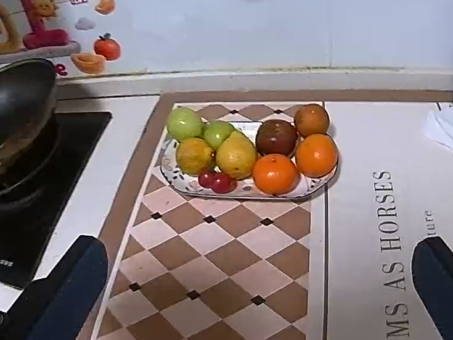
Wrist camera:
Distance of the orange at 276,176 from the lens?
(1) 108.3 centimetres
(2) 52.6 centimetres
(2)
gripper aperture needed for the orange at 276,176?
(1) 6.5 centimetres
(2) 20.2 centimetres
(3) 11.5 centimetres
(1)
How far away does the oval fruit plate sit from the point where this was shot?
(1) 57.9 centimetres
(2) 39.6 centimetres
(1)
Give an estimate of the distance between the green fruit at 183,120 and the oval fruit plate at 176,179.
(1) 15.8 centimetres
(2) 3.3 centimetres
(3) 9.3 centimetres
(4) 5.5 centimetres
(3)
